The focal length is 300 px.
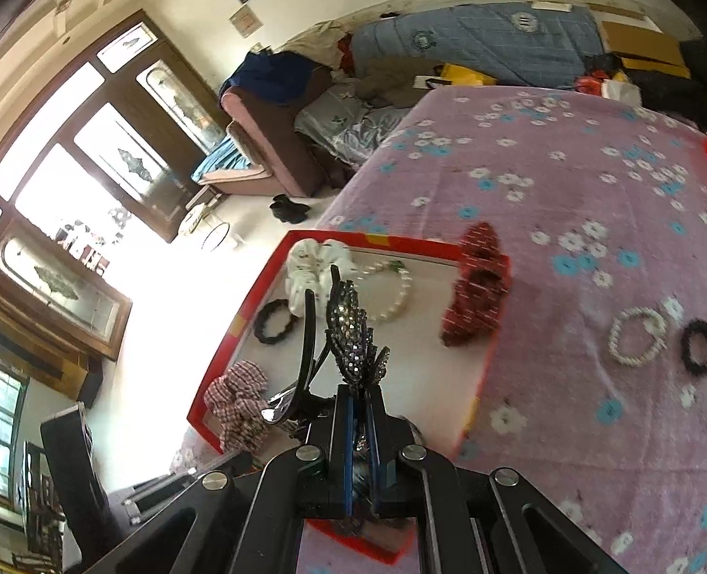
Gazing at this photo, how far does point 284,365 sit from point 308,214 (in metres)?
1.690

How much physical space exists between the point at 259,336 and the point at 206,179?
109.55 inches

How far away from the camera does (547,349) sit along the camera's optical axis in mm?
203

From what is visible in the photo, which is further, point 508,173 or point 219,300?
point 219,300

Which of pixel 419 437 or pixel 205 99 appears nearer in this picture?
pixel 419 437

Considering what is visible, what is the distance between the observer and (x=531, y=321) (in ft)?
0.729

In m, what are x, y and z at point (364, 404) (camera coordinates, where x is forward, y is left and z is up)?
(0.112, -0.004, -0.047)

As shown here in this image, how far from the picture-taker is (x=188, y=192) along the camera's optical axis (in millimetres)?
3003

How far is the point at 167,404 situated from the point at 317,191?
1741 mm

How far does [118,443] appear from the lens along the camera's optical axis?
63.51 inches

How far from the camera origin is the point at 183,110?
2593mm

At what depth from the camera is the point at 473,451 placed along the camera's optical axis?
0.187m

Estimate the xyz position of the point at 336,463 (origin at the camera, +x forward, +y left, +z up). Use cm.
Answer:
(7.3, 0.5, -4.9)

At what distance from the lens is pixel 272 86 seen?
1.339 metres

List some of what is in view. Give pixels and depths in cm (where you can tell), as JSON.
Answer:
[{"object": "rhinestone clip", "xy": [351, 330], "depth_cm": 12.5}, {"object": "glazed wooden doors", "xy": [91, 140]}]

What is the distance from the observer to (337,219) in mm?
392

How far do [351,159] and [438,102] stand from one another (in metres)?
1.044

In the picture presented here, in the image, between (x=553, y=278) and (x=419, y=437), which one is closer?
(x=419, y=437)
